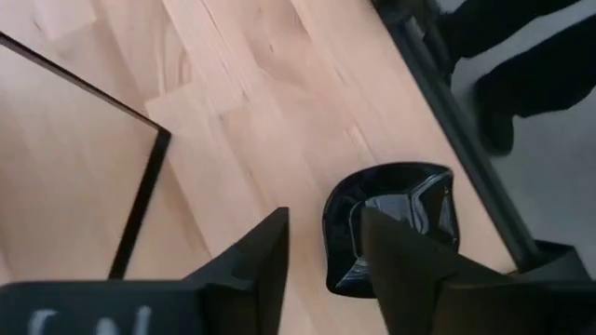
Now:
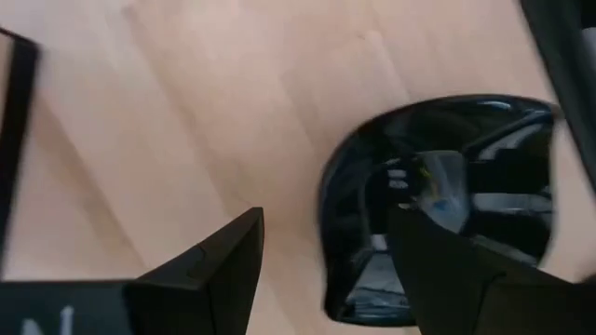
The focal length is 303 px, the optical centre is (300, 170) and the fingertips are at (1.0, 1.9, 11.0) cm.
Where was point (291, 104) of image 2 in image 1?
[308, 167]
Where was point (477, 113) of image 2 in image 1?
[414, 171]
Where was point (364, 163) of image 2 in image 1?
[348, 198]
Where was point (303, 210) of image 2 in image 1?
[315, 232]
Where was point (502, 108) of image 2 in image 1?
[428, 169]
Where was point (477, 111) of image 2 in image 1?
[414, 170]
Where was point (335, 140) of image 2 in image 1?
[332, 187]
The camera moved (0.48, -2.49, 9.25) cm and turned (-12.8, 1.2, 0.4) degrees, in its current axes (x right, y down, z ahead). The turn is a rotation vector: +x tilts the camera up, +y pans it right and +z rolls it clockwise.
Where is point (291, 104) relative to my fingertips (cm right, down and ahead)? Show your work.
Same point in image 1: (308, 167)
Lens distortion: small
Without the rotation = (308, 167) rotated by (12.8, -1.2, -0.4) degrees = (301, 98)
Parallax in x = 301 − 291 = 10 px
Pixels from centre = 301 − 300 = 1 px
Depth = (focal length × move right − pixels from centre × move ahead) ÷ parallax = (303 × 0.48 − 1 × 9.25) ÷ 10 = (145.44 − 9.25) ÷ 10 = 136.19 ÷ 10 = 13.6 cm
Right of the camera = (x − centre x) × depth ÷ focal length = (291 − 300) × 13.6 ÷ 303 = -0.4 cm
Down from the camera = (y − centre y) × depth ÷ focal length = (104 − 170) × 13.6 ÷ 303 = -3.0 cm
From the fingertips = (right, down, depth) − fingertips = (-0.4, -3.0, 13.6) − (1.0, 1.9, 11.0) = (-1.4, -4.9, 2.6) cm
If I closed now, would that point be between the fingertips? no
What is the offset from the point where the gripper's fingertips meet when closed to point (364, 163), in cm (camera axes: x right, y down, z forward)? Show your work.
Same point in image 1: (348, 198)
Lens distortion: small
Without the rotation = (348, 198) rotated by (12.8, -1.2, -0.4) degrees = (342, 130)
Parallax in y = 130 − 163 = -33 px
Pixels from centre = 130 − 170 = -40 px
Depth = (focal length × move down − pixels from centre × move ahead) ÷ parallax = (303 × (-2.49) − (-40) × 9.25) ÷ (-33) = (-754.47 − (-370)) ÷ (-33) = -384.47 ÷ (-33) = 11.7 cm
Right of the camera = (x − centre x) × depth ÷ focal length = (364 − 300) × 11.7 ÷ 303 = 2.5 cm
Down from the camera = (y − centre y) × depth ÷ focal length = (163 − 170) × 11.7 ÷ 303 = -0.3 cm
From the fingertips = (right, down, depth) − fingertips = (2.5, -0.3, 11.7) − (1.0, 1.9, 11.0) = (1.5, -2.2, 0.7) cm
If I closed now, would that point be between the fingertips? no
